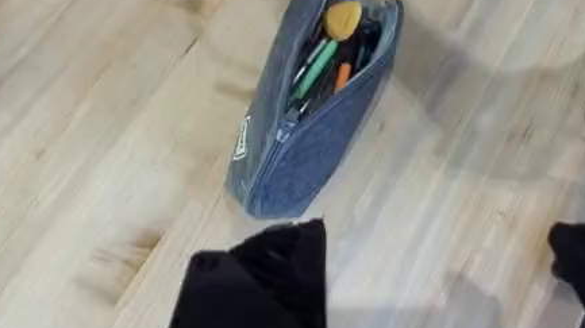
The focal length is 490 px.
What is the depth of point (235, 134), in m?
0.47
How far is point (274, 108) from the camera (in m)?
0.38
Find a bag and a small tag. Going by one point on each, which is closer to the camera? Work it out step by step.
Bag: at (291, 147), depth ≈ 38.0 cm
Small tag: at (242, 135), depth ≈ 42.7 cm
Comparison: 38.0 < 42.7
Closer: bag
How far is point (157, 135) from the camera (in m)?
0.47
